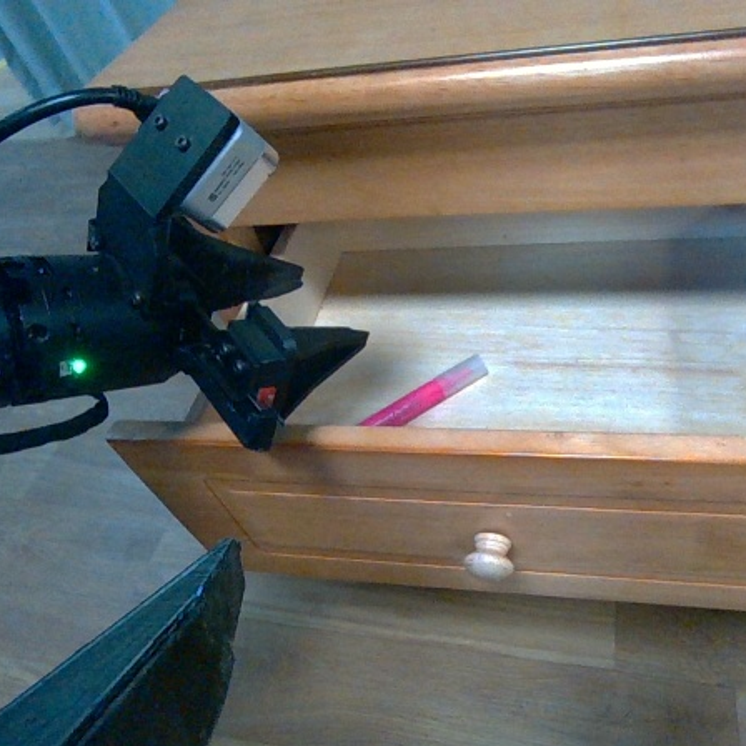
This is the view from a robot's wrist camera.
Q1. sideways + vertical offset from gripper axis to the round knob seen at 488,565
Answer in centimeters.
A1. Go 1.2 centimeters to the right and 16.0 centimeters down.

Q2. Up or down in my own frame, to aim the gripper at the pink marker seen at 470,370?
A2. You'd move down.

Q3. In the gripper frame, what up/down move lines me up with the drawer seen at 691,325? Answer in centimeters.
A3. The gripper's vertical error to the drawer seen at 691,325, expressed in its own frame, is 10.5 centimeters down.

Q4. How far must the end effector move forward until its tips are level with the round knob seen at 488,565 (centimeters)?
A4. Something like 16.7 centimeters.

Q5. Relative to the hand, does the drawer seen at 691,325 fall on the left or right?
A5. My answer: right.

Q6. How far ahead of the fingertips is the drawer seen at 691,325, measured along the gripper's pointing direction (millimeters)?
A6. The drawer seen at 691,325: 336 millimeters.

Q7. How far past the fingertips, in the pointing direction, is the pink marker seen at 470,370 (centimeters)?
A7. The pink marker seen at 470,370 is 32.5 centimeters ahead.

